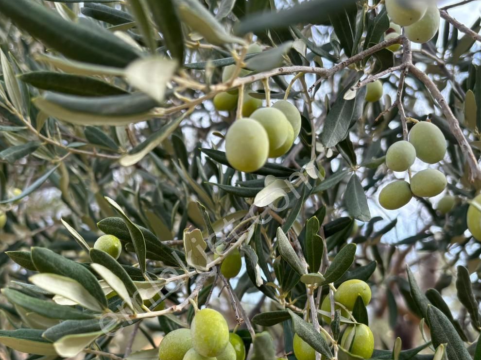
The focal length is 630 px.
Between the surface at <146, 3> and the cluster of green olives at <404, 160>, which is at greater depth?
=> cluster of green olives at <404, 160>
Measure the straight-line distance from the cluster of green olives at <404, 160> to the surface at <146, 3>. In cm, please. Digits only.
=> 17.4
